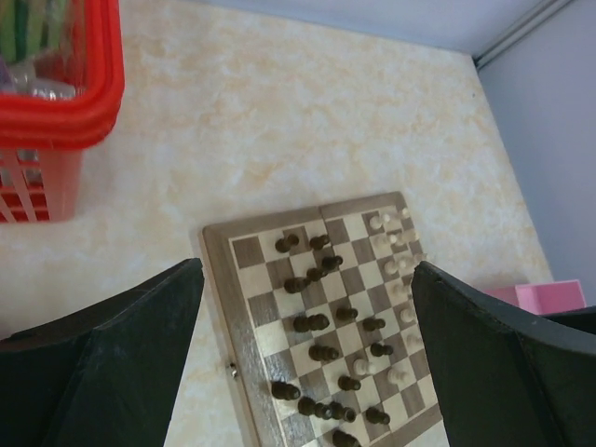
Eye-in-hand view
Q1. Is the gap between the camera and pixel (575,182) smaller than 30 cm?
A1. nope

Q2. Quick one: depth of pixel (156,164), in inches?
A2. I'd say 15.6 in.

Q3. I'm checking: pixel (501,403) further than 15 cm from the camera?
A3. nope

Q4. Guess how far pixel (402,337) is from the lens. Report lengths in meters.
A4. 0.445 m, roughly.

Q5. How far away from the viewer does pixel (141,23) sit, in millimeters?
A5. Close to 434 mm.

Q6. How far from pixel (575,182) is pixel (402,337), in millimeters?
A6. Estimated: 498 mm.

